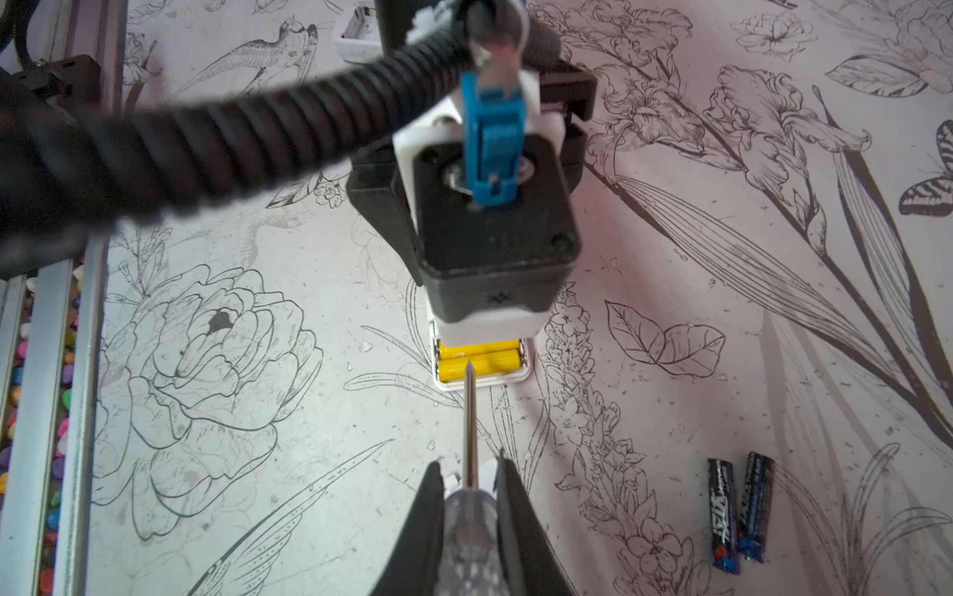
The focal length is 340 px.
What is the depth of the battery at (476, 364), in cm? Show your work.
True size ≈ 4.4 cm
Edges: (437, 371), (519, 358)
Size in pixels = √((519 - 437)² + (371 - 358)²) = 83 px
Distance = focal length · true size / size in pixels = 340 · 4.4 / 83 = 18.0 cm
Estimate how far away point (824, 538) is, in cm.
15.3
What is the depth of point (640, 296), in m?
0.200
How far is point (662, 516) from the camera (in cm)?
15.9
